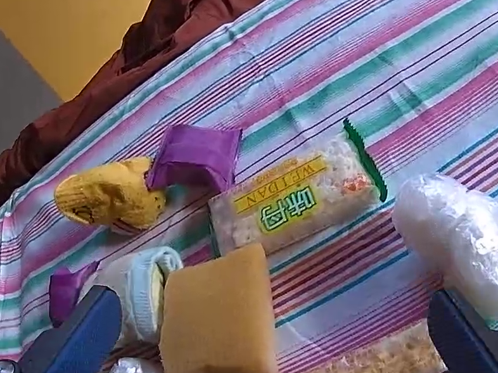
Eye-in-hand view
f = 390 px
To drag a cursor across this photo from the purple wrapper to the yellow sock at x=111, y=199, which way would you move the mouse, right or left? left
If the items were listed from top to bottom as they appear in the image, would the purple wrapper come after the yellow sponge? no
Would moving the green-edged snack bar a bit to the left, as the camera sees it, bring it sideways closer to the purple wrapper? yes
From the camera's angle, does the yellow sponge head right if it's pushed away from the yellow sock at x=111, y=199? yes
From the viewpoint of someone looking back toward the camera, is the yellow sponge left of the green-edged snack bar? no
